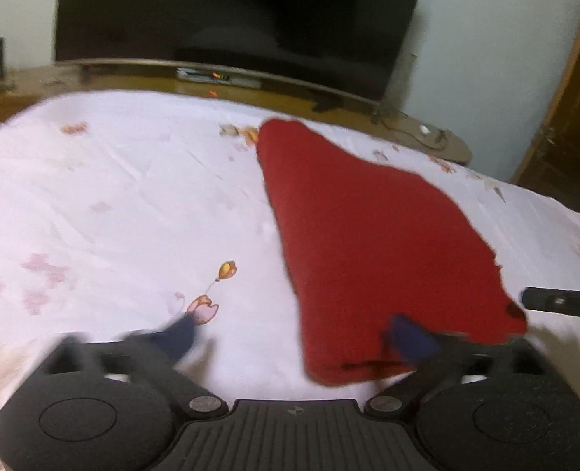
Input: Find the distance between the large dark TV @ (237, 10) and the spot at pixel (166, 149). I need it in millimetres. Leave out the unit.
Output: 667
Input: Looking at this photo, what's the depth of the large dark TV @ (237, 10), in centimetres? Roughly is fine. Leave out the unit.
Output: 70
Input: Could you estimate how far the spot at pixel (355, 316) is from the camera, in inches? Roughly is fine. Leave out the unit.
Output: 7
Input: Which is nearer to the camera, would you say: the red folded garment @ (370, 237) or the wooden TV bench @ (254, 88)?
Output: red folded garment
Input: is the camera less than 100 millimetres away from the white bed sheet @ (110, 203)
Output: no
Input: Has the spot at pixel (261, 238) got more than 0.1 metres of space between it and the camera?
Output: yes
